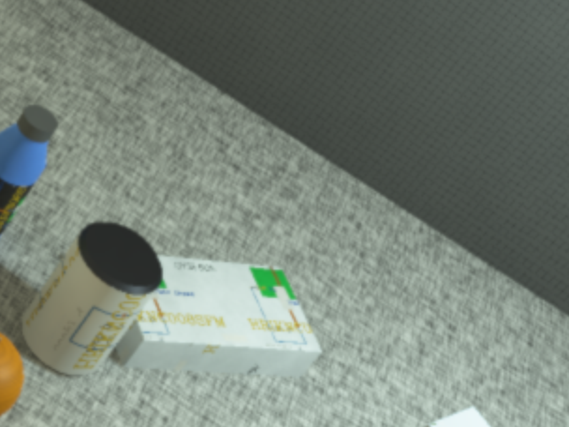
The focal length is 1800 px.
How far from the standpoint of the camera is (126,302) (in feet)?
4.50

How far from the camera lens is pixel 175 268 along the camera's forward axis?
1.53 m

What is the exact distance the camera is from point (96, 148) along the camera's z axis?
165.6 centimetres

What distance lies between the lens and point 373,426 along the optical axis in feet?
5.23

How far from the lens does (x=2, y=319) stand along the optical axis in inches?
56.27
